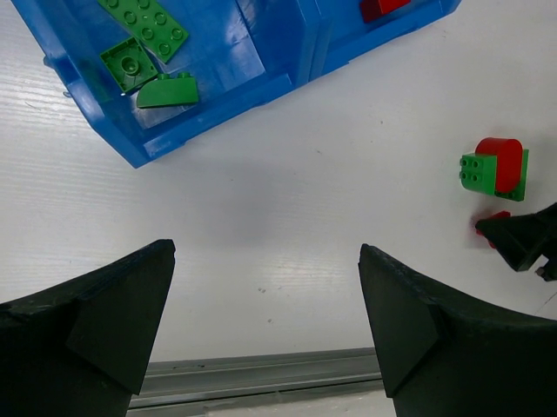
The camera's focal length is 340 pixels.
Question: Tell which is farther away: the green lego located at (x=128, y=62) or the green brick located at (x=479, y=168).
Answer: green brick

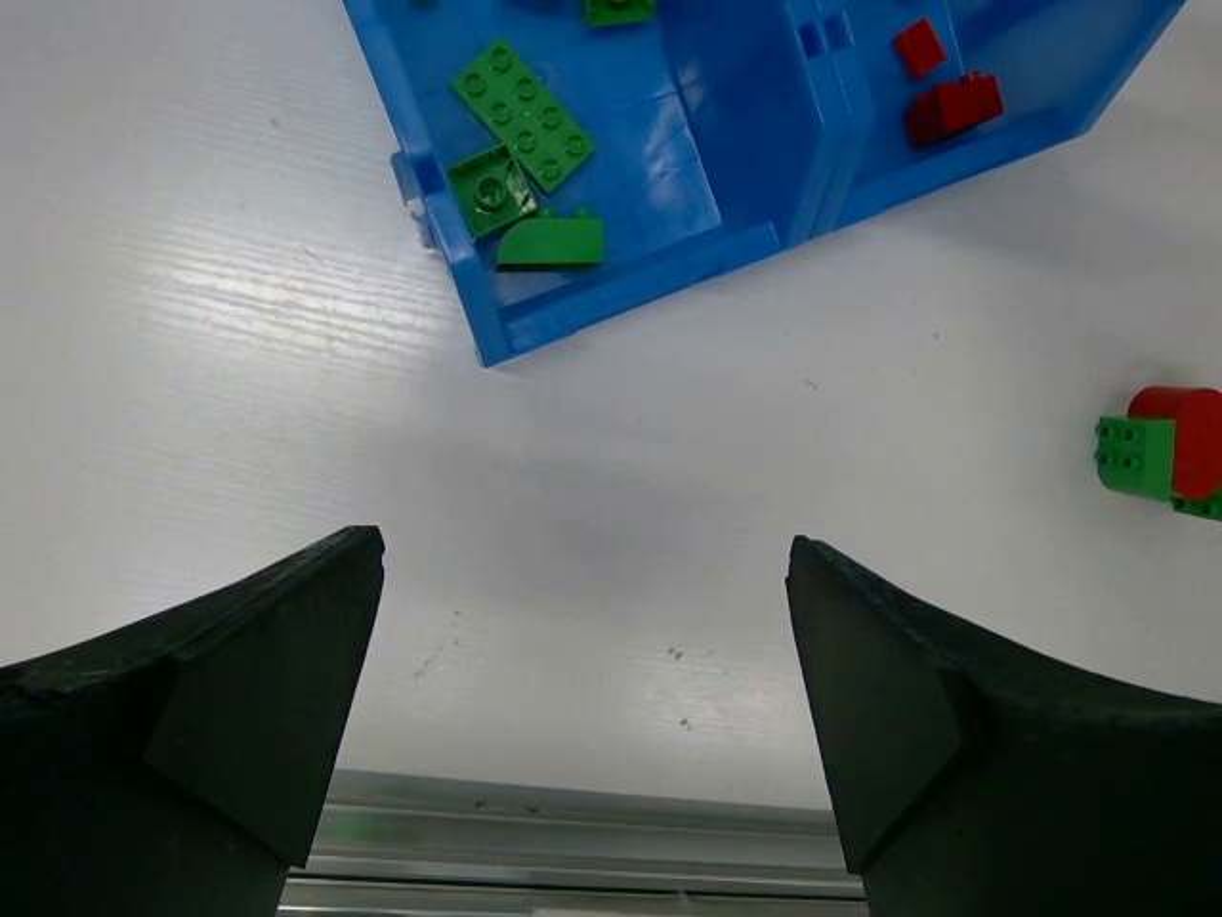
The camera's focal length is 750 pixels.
Question: Tell which is farther away: the blue bin or the green brick located at (x=1135, y=457).
Answer: green brick

